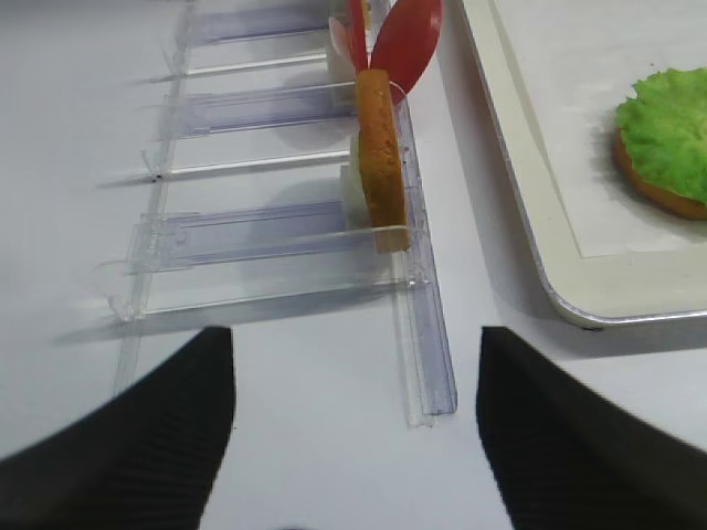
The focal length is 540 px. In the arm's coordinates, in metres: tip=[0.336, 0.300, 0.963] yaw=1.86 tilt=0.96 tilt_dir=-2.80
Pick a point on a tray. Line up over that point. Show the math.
Tray: at (530, 199)
Spot straight below the gripper: (380, 495)
Error right in the picture ≈ 0.099 m
Error up in the picture ≈ 0.160 m
Picture right, in the arm's axes = (cos(yaw), sin(yaw)) = (cos(1.86), sin(1.86)) = (-0.285, 0.958)
Picture up, in the arm's axes = (-sin(yaw), cos(yaw)) = (-0.958, -0.285)
Move = error right * picture right + error up * picture up = 0.099 * (-0.285, 0.958) + 0.160 * (-0.958, -0.285) = (-0.181, 0.049) m
New position = tip + move = (0.336, 0.300) + (-0.181, 0.049) = (0.155, 0.349) m
Length of the move = sqrt((-0.181)^2 + 0.049^2) = 0.188 m
Already lined up (within 0.02 m)? 0.188 >= 0.02, so no
